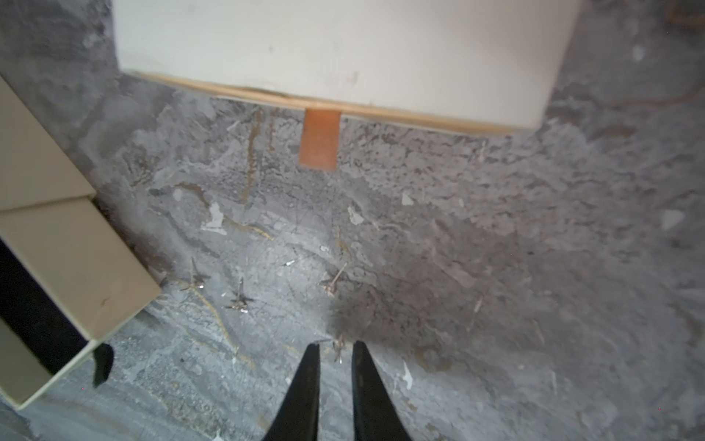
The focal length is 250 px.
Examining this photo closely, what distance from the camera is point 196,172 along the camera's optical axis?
103 millimetres

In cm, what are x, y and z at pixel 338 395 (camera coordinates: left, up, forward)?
(0.0, -7.9, 11.7)

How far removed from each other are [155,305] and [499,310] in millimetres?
158

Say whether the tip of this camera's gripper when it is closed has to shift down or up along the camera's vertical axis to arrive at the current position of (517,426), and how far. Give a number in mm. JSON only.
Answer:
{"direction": "down", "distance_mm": 30}

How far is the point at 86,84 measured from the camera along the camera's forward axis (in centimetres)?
10.4

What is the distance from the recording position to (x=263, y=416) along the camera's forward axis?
0.426 feet

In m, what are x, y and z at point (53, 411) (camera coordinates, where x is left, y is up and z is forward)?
(0.196, -0.124, 0.169)

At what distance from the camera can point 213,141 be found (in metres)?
0.099

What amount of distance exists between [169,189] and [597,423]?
195 mm

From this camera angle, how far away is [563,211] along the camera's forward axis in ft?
0.264

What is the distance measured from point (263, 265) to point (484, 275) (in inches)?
3.47

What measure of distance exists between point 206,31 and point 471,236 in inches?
3.73

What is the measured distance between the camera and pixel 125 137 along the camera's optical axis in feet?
0.348

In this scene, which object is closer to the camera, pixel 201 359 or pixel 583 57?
pixel 583 57

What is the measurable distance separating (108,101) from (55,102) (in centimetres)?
2.9

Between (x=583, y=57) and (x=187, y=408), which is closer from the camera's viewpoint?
(x=583, y=57)

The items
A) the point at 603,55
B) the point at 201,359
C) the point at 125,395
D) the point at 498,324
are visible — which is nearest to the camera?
the point at 603,55

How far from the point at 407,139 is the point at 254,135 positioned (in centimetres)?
5.7

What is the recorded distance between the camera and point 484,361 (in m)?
0.098

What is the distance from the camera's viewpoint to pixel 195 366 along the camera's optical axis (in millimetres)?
131

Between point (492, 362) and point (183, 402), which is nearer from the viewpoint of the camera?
point (492, 362)

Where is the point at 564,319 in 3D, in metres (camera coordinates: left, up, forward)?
(-0.082, -0.034, 0.089)

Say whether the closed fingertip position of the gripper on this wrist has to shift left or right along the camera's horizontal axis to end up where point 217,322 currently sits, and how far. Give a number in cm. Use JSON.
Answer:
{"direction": "left", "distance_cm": 5.9}

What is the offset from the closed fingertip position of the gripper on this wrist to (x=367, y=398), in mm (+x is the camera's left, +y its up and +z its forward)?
(-7, 5, -29)

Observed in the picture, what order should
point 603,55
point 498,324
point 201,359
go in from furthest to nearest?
point 201,359, point 498,324, point 603,55

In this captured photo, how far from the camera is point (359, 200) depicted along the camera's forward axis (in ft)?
0.304

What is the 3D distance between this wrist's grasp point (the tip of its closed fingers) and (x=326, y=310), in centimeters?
1.9
